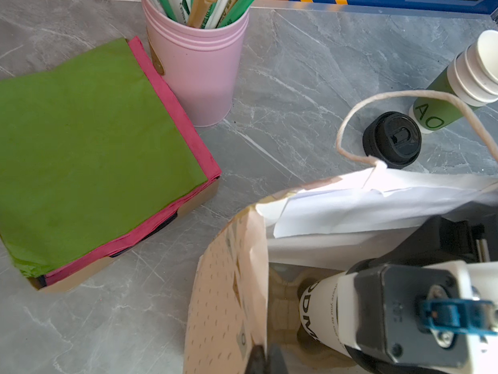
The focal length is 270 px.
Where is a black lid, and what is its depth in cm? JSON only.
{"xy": [392, 139], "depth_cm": 42.8}
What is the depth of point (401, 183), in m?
0.14
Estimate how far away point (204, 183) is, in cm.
31.1
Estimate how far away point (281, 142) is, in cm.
42.1
